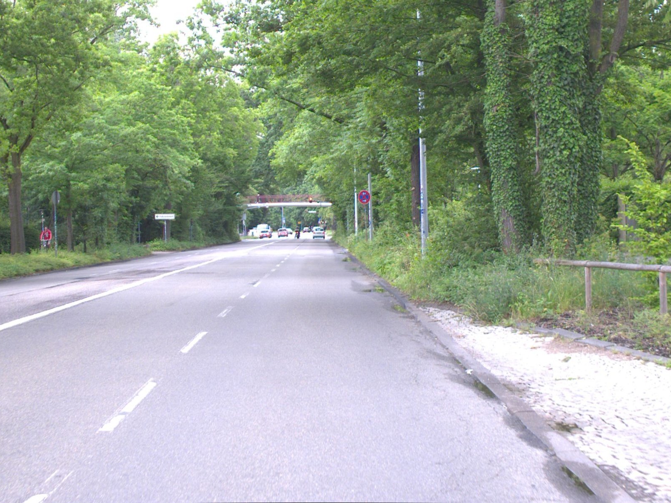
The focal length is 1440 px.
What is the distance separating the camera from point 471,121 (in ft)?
79.6

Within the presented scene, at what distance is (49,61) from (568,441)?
1588 inches

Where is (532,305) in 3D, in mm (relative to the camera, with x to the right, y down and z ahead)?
(2614, 713, 19072)

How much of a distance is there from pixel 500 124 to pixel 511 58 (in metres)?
1.07

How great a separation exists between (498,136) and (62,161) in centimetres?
4447

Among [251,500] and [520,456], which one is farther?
[520,456]

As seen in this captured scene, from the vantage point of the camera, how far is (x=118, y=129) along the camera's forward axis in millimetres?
69178

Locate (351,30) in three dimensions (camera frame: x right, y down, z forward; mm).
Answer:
(286, -3841, 25178)

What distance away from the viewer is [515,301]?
1945 cm

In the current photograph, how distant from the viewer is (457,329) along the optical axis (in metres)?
19.0

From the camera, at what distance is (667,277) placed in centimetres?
1728

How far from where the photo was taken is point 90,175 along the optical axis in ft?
223

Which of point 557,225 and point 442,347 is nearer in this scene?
point 442,347

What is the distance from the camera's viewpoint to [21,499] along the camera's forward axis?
7727 mm

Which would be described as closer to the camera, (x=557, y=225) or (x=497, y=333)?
(x=497, y=333)

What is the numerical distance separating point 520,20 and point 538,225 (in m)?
3.39

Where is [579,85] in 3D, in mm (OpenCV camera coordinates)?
(3691, -2496, 21753)

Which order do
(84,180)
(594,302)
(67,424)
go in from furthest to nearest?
(84,180) > (594,302) > (67,424)

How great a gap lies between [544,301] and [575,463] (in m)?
10.3

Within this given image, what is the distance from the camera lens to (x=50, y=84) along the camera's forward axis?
159 feet

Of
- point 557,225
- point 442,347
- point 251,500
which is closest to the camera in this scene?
point 251,500

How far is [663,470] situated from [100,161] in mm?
62769

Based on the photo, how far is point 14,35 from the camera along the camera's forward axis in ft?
152
